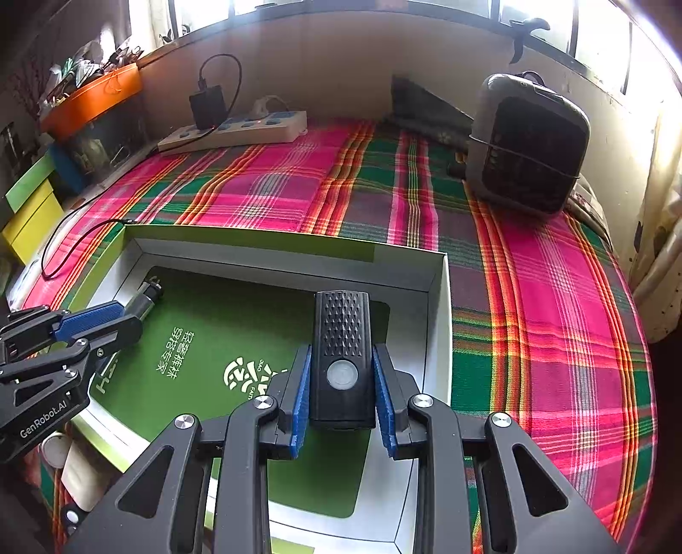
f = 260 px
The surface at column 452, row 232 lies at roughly 19 centimetres from the camera.
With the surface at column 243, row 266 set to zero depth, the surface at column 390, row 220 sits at 4 centimetres.
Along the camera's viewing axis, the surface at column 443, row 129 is 30 centimetres out.
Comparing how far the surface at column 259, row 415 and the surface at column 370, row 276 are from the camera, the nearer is the surface at column 259, row 415.
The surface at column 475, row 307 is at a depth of 15 centimetres.
